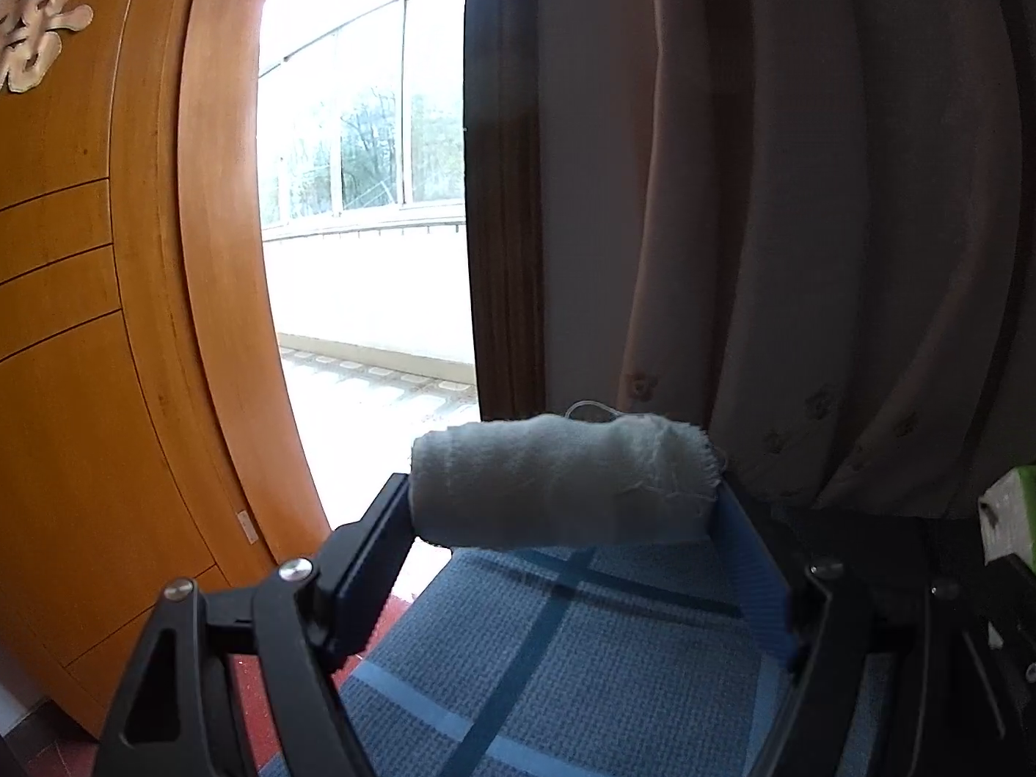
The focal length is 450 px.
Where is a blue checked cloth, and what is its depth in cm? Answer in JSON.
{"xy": [575, 681], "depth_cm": 15.6}
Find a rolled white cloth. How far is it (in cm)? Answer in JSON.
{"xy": [564, 483], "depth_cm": 10.2}
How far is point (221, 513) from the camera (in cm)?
75.9
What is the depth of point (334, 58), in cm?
218.0
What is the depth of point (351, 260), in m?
2.550
